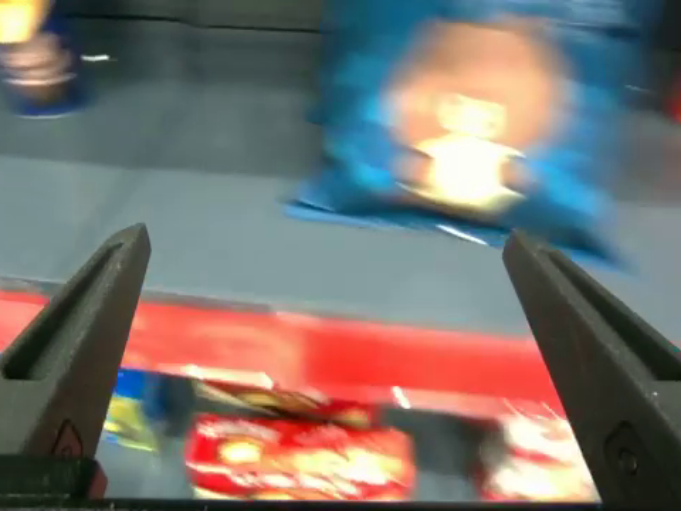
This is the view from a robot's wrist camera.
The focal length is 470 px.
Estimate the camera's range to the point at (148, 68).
About 0.460 m.

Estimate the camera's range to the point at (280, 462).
About 0.482 m.

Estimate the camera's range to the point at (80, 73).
About 0.404 m.

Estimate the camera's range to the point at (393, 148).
About 0.281 m.

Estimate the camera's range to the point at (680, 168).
About 0.386 m.

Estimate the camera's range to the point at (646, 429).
About 0.077 m.

